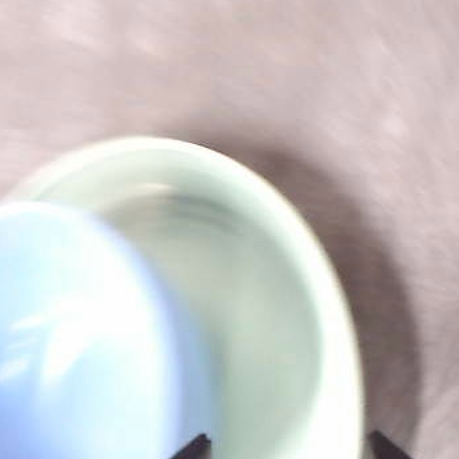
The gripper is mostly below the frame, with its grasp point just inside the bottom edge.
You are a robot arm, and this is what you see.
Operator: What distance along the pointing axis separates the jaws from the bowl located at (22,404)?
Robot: approximately 10.6 centimetres
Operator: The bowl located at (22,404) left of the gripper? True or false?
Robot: true
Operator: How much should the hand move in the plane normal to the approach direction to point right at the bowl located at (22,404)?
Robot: left by 10.5 centimetres, down by 5.0 centimetres
